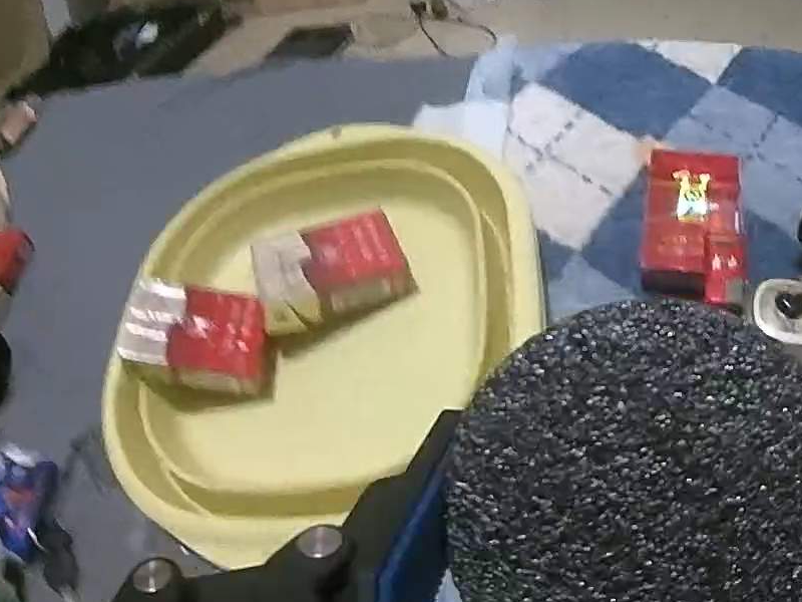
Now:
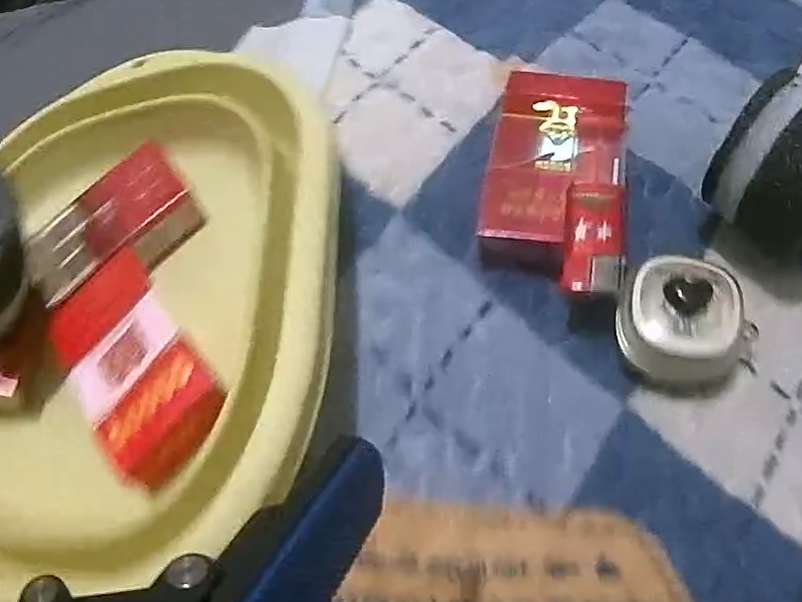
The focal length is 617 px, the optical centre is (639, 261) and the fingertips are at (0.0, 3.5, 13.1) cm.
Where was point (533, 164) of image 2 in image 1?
[677, 217]
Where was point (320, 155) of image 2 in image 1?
[523, 212]
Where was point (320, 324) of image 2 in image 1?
[542, 328]
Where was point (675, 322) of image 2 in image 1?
[784, 323]
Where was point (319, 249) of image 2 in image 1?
[534, 281]
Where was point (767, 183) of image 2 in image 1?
out of view
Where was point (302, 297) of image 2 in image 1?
[527, 310]
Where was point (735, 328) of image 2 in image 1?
out of view
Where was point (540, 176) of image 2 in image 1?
[683, 226]
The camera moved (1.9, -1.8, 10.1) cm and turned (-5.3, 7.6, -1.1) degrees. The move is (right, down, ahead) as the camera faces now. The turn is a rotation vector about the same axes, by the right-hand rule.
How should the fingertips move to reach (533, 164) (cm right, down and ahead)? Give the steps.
In image 1: (677, 217)
Lens distortion: small
Corrected for the turn = (677, 217) rotated by (5.3, -7.6, 1.1) degrees = (596, 159)
Disparity in x = 596 - 533 = 63 px
Pixels from centre = 596 - 639 = -43 px
Depth = (focal length * move right - pixels from centre * move ahead) / disparity = (617 * 1.9 - (-43) * 10.1) / 63 = (1172.3 - (-434.3)) / 63 = 1606.6 / 63 = 25.5 cm
Right of the camera = (x - centre x) * depth / focal length = (533 - 639) * 25.5 / 617 = -4.4 cm
Down from the camera = (y - centre y) * depth / focal length = (164 - 261) * 25.5 / 617 = -4.0 cm
Offset = (right, down, depth) - fingertips = (-4.4, -4.0, 25.5) - (0.0, 3.5, 13.1) = (-4.4, -7.5, 12.4) cm
If I closed now, would that point be between the fingertips? no
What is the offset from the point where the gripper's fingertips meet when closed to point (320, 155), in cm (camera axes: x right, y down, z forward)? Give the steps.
In image 1: (523, 212)
Lens distortion: too large to triangulate
Depth: about 21.8 cm
Right of the camera: about -12.6 cm
Down from the camera: about -4.2 cm
Offset = (right, down, depth) - fingertips = (-12.6, -4.2, 21.8) - (0.0, 3.5, 13.1) = (-12.6, -7.7, 8.7) cm
If I closed now, would that point be between the fingertips? no
